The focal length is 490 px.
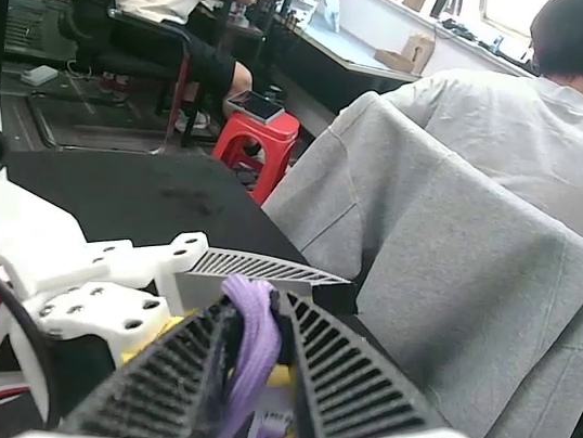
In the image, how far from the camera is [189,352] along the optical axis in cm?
10.4

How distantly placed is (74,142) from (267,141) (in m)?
0.80

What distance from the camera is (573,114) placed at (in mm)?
875

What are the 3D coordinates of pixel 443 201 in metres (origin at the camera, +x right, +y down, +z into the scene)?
(0.217, -0.026, 0.699)

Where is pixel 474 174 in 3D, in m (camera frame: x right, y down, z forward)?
(0.252, -0.062, 0.679)

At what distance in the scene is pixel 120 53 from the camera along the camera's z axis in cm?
203.1

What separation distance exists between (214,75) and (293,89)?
0.98 m

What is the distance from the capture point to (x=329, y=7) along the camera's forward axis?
291.9 centimetres

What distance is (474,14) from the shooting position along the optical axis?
8.500 feet

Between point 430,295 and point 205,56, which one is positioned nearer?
point 430,295

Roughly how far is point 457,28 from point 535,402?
2443 millimetres

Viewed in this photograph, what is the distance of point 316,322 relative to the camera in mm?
115

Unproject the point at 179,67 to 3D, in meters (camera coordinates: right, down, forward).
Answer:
(-0.488, -0.658, 2.124)

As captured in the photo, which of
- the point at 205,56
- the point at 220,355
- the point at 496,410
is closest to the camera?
the point at 220,355

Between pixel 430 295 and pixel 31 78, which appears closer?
pixel 430 295

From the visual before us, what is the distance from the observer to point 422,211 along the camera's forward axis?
72.1 cm

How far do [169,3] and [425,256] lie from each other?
1.62 metres

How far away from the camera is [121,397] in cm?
8.8

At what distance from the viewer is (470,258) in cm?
68.2

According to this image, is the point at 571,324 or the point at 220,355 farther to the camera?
the point at 571,324

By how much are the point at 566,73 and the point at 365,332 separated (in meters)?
0.63

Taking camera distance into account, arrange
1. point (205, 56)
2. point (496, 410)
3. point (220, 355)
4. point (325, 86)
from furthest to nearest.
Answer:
point (325, 86), point (205, 56), point (496, 410), point (220, 355)
